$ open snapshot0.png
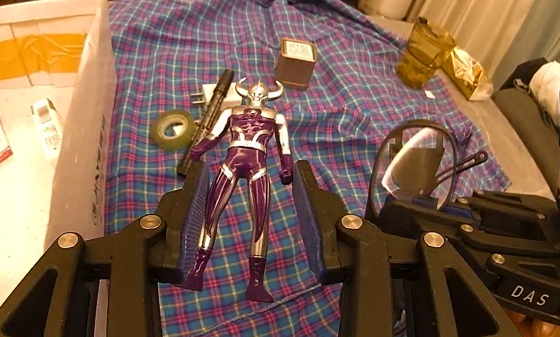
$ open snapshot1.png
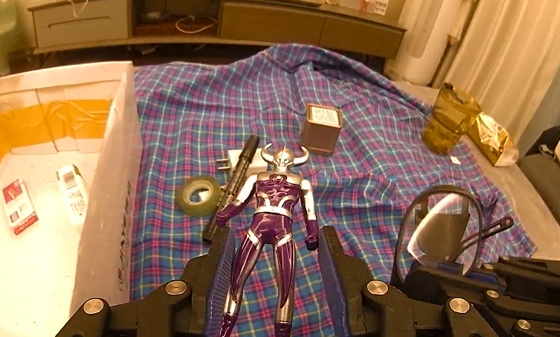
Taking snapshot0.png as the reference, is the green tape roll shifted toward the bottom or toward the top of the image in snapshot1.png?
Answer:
toward the bottom
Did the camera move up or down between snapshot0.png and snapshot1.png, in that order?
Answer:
up
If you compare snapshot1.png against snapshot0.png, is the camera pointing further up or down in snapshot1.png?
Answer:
up
